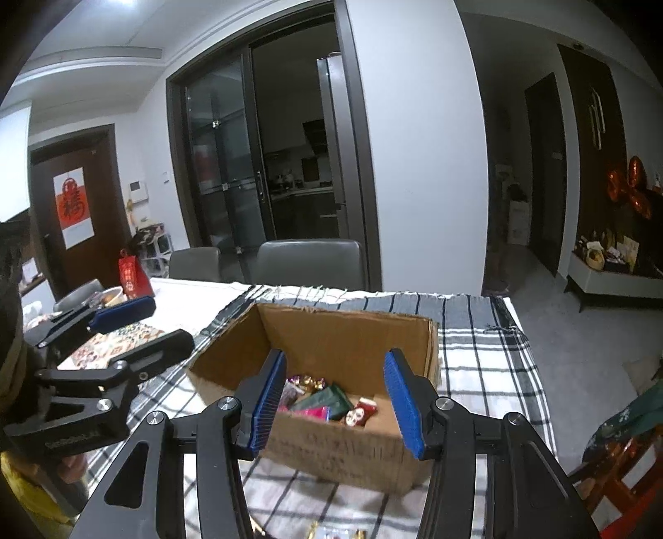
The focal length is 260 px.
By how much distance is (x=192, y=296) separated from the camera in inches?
30.47

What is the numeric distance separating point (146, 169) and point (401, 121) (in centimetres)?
218.3

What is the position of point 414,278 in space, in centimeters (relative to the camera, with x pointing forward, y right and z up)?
(140.2, 44.5, 3.9)

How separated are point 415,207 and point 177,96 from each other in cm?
205.6

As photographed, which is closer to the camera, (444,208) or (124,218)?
(444,208)

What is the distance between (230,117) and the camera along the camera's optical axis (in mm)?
1393

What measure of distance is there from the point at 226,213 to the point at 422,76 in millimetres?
1612

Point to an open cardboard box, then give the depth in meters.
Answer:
[344,452], 0.172 meters

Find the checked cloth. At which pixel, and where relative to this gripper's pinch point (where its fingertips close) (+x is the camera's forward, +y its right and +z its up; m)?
[477, 353], offset (0.259, 0.247, -0.081)

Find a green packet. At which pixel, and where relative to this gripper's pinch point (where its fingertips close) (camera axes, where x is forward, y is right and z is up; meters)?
(327, 400), offset (0.192, -0.011, -0.119)

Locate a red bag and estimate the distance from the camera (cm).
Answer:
(135, 280), 73.7 cm

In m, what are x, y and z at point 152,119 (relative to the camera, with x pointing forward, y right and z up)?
(1.437, -1.603, 1.456)

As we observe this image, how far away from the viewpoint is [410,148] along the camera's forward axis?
3.560ft

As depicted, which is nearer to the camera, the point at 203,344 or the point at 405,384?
the point at 405,384

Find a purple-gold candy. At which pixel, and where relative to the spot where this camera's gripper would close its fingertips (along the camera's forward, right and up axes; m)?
(307, 382), offset (0.228, -0.043, -0.106)

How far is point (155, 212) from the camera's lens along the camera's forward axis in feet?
6.21

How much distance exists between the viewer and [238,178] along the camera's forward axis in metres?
1.60

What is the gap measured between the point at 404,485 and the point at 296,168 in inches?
158.98

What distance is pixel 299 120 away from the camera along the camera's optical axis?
3131 mm

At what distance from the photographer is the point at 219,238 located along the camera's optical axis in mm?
1911

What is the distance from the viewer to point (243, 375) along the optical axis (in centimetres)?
30.6

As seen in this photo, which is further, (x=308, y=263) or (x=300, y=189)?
(x=300, y=189)
